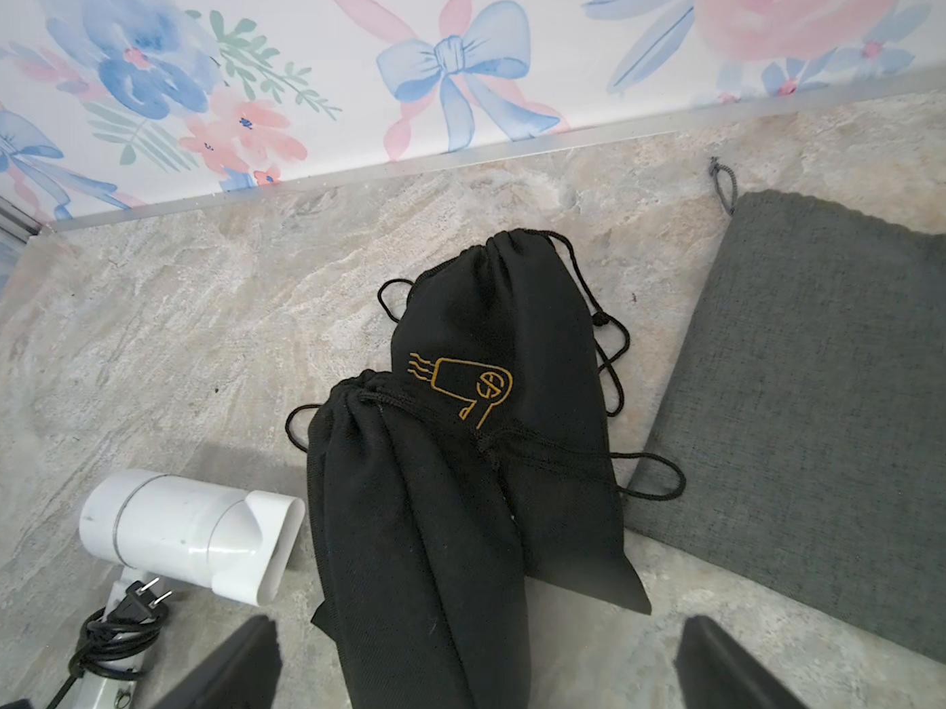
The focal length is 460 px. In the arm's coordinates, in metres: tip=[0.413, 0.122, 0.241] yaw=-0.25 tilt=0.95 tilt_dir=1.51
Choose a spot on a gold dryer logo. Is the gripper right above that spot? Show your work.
Gold dryer logo: at (489, 386)
Where the gripper would land: (577, 629)
Error right in the image ~ -0.039 m
Error up in the image ~ 0.129 m
Image right, in the arm's axes = (cos(yaw), sin(yaw)) = (cos(-0.25), sin(-0.25)) = (0.969, -0.247)
Image up, in the arm's axes = (-sin(yaw), cos(yaw)) = (0.247, 0.969)
Move = error right * image right + error up * image up = -0.039 * (0.969, -0.247) + 0.129 * (0.247, 0.969) = (-0.006, 0.135) m
New position = tip + move = (0.413, 0.122) + (-0.006, 0.135) = (0.407, 0.257) m
Length of the move = sqrt((-0.006)**2 + 0.135**2) = 0.135 m
Lined up (within 0.02 m)? 0.135 >= 0.02, so no
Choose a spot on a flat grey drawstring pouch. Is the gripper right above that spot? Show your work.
Flat grey drawstring pouch: at (883, 425)
Where the gripper would land: (577, 629)
Error right in the image ~ 0.192 m
Error up in the image ~ 0.104 m
Image right, in the arm's axes = (cos(yaw), sin(yaw)) = (cos(-0.25), sin(-0.25)) = (0.969, -0.247)
Image up, in the arm's axes = (-sin(yaw), cos(yaw)) = (0.247, 0.969)
Move = error right * image right + error up * image up = 0.192 * (0.969, -0.247) + 0.104 * (0.247, 0.969) = (0.212, 0.053) m
New position = tip + move = (0.413, 0.122) + (0.212, 0.053) = (0.625, 0.175) m
Length of the move = sqrt(0.212**2 + 0.053**2) = 0.219 m
Lined up (within 0.02 m)? 0.219 >= 0.02, so no
